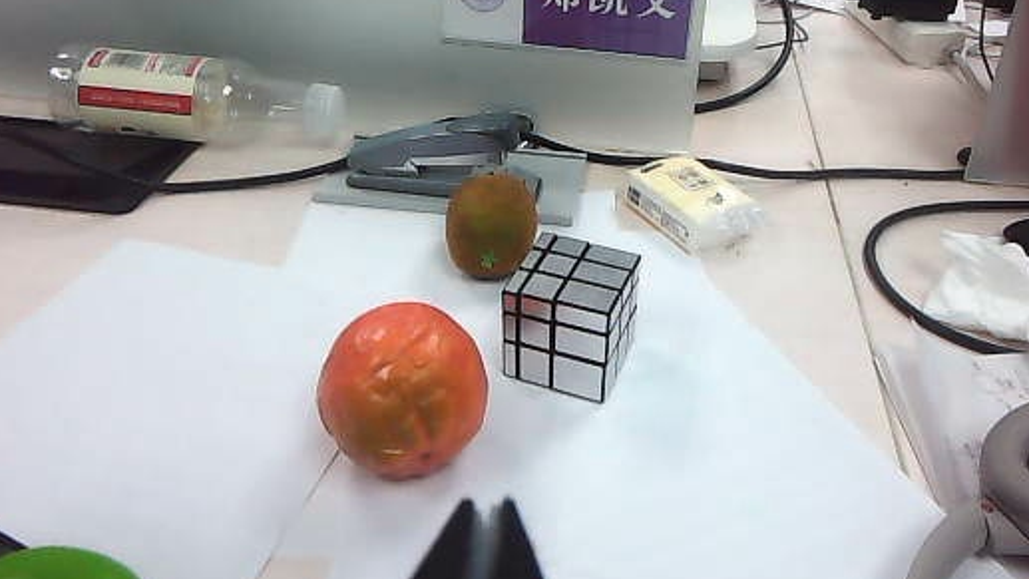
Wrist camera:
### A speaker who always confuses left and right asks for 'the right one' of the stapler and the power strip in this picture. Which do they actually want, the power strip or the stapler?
the stapler

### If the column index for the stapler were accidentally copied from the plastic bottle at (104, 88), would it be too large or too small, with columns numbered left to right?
too small

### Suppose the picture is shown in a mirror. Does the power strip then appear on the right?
no

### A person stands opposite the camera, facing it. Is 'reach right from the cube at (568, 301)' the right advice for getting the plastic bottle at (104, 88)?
yes

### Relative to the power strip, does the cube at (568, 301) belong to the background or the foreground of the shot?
the foreground

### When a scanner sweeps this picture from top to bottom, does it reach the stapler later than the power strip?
yes

